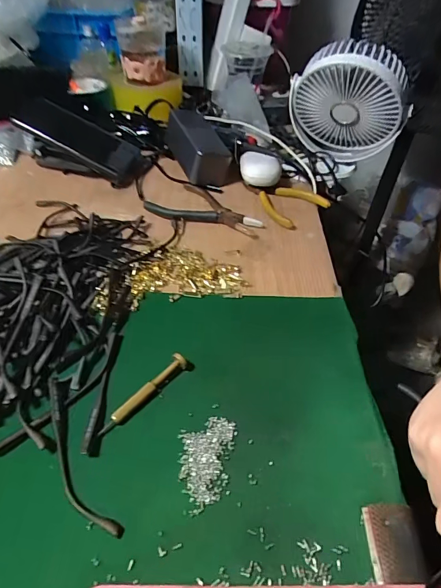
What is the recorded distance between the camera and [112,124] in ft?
2.095

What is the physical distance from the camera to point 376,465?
0.282 meters

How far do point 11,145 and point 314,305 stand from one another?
52.3 cm

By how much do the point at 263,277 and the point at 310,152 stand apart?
279 mm

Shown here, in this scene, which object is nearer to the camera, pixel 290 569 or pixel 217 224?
pixel 290 569

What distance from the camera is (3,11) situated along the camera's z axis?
683 millimetres

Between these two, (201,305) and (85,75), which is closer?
(201,305)

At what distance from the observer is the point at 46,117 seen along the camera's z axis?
591 millimetres

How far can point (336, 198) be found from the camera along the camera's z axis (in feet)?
1.966

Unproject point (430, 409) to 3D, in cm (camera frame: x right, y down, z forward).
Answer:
(12.9, 7.1, 23.9)

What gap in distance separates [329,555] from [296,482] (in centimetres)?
4.6

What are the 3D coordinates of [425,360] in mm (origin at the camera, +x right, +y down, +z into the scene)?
(652, 211, 1247)

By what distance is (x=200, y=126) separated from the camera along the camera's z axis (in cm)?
59.0

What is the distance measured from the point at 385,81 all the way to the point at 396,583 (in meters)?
0.517

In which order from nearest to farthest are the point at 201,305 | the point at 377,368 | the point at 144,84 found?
the point at 201,305 → the point at 144,84 → the point at 377,368

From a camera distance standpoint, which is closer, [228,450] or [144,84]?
[228,450]

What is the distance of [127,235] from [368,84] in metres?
0.356

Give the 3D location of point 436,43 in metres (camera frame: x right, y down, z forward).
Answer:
(0.419, -0.488, 0.773)

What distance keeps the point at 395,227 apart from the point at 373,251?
10.9 cm

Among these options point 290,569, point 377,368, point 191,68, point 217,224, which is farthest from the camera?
point 377,368

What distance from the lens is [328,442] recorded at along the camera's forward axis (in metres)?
0.295

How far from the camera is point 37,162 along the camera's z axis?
600 mm

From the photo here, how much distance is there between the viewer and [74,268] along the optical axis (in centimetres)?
40.5
